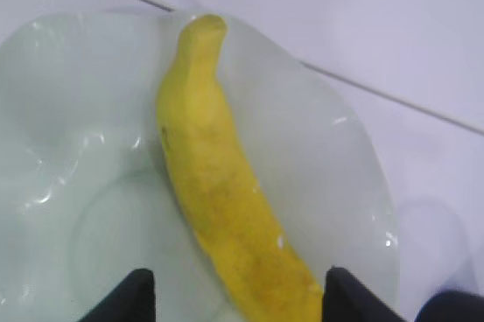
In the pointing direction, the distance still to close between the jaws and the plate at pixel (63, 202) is 0.079 meters.
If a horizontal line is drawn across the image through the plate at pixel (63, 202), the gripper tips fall below it.
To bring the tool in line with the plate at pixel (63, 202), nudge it left.
